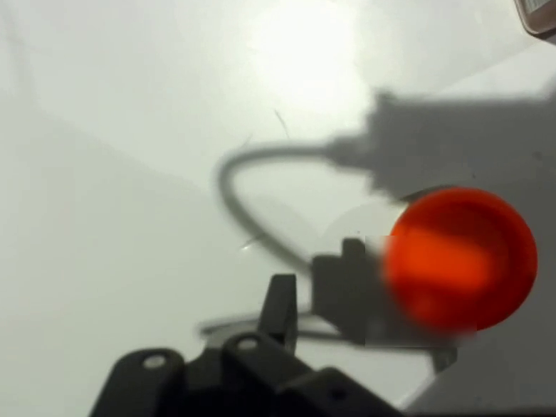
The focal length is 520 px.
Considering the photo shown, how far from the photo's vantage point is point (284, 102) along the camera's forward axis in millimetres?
228

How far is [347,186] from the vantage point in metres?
0.23

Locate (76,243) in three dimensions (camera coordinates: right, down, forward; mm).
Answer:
(-96, 17, 264)

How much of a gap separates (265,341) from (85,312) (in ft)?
0.59

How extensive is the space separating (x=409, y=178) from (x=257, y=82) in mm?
78

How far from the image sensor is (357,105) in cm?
22.1

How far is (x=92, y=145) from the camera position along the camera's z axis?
0.826 feet

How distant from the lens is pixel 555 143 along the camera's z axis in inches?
8.11

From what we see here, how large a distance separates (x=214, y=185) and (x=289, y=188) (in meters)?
0.03

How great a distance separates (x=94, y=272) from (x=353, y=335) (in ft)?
0.42

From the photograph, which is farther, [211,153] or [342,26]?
[211,153]

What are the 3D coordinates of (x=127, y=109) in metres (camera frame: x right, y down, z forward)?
(-0.066, -0.044, 0.244)

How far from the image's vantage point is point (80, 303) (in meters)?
0.27

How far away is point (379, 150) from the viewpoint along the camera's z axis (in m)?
0.22

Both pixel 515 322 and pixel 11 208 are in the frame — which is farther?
pixel 11 208

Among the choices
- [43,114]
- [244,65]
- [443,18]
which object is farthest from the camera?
[43,114]

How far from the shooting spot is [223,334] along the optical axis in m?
0.26

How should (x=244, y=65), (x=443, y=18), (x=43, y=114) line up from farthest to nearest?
1. (x=43, y=114)
2. (x=244, y=65)
3. (x=443, y=18)

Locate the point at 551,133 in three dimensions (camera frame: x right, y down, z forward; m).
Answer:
(0.113, -0.031, 0.206)

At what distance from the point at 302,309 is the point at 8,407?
171 mm

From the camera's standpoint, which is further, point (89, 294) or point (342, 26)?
point (89, 294)

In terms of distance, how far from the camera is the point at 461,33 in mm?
207
